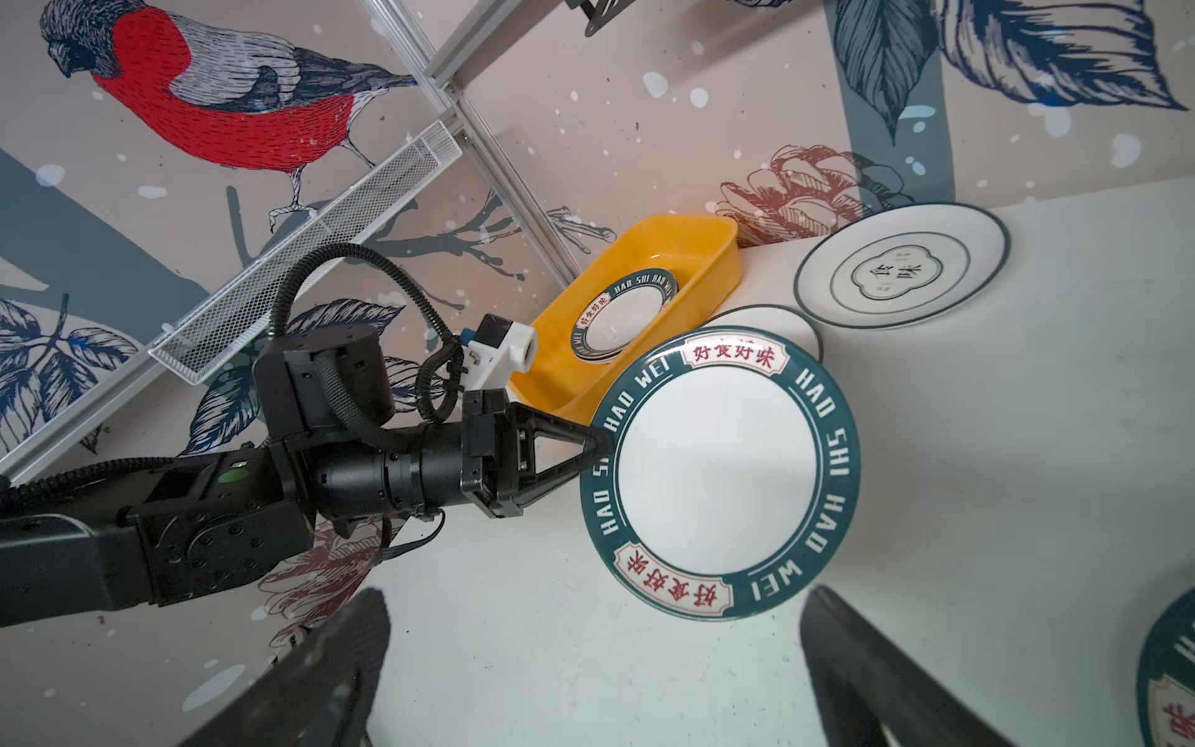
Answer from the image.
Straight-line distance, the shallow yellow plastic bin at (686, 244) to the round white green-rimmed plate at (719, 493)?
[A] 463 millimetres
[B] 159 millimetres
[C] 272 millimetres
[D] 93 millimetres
[A] 463 millimetres
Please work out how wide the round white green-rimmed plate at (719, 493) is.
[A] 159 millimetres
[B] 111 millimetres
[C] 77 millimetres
[A] 159 millimetres
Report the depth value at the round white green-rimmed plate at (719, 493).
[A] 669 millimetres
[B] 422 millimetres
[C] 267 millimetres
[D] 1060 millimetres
[C] 267 millimetres
